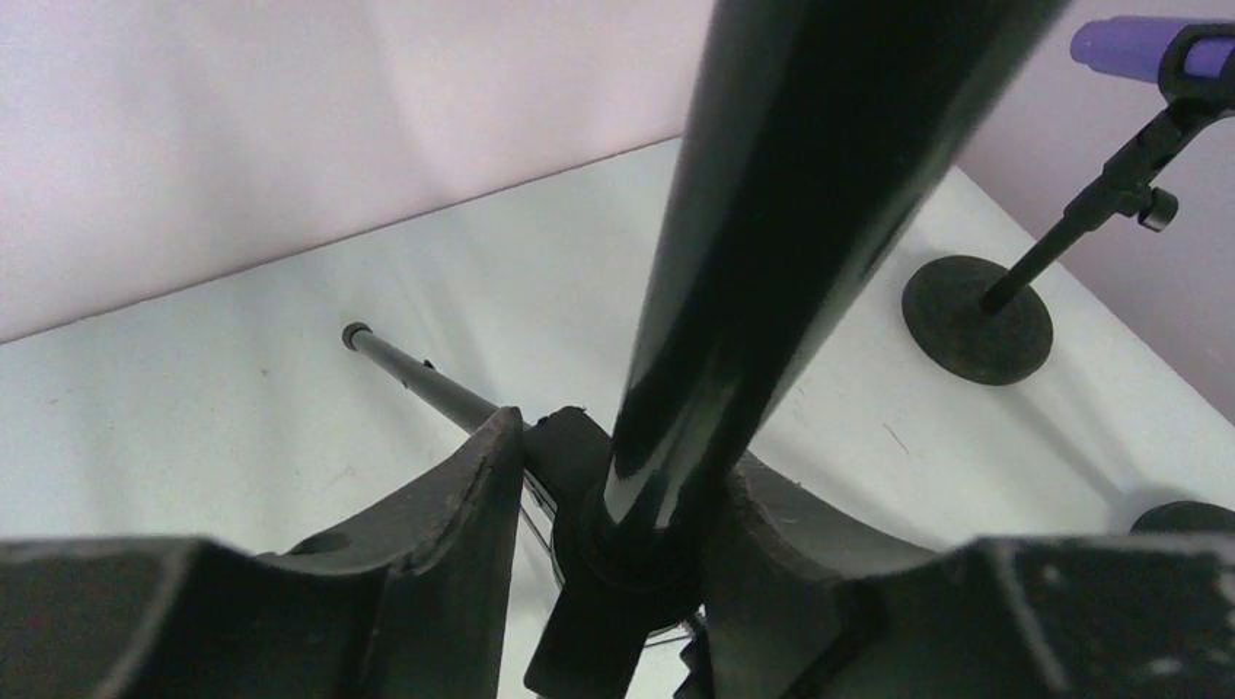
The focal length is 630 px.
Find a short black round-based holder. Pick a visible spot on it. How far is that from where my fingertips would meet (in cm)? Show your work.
Where the fingertips would meet: at (614, 426), depth: about 14.9 cm
Short black round-based holder: at (988, 345), depth: about 45.4 cm
Forward = object depth - fingertip depth = 45.4 - 14.9 = 30.5 cm
Right of the fingertips: about 27.0 cm
Down from the fingertips: about -2.2 cm
Straight-line distance = sqrt(forward^2 + right^2 + down^2) = sqrt(30.5^2 + 27.0^2 + (-2.2)^2) = 40.8 cm
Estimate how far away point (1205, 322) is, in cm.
48.5
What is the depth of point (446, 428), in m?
0.395
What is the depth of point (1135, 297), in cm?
52.0
